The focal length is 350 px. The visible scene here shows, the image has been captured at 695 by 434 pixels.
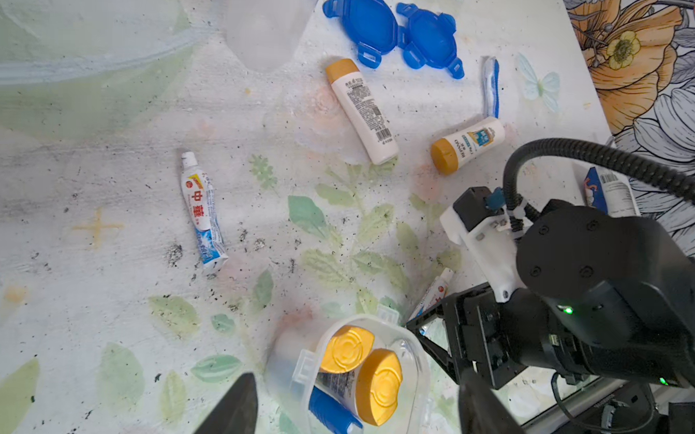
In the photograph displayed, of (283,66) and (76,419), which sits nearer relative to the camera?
(76,419)

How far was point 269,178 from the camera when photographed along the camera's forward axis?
350 mm

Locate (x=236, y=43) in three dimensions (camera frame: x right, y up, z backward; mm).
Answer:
(-110, 164, -346)

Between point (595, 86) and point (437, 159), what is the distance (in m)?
0.524

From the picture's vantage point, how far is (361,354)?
0.723 ft

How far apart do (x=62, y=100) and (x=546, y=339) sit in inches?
16.50

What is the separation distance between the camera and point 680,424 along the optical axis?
1.147ft

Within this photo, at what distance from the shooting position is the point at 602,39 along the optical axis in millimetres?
673

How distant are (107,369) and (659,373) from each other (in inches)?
14.27

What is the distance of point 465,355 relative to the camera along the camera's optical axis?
278 millimetres

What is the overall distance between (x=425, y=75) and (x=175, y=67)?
307mm

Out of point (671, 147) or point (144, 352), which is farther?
point (671, 147)

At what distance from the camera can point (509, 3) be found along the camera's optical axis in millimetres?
594

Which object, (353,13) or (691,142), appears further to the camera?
(691,142)

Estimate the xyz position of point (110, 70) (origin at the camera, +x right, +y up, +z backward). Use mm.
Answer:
(-212, 124, -315)

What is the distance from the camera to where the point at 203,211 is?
30.3 centimetres

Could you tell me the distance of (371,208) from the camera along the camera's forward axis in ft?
1.274
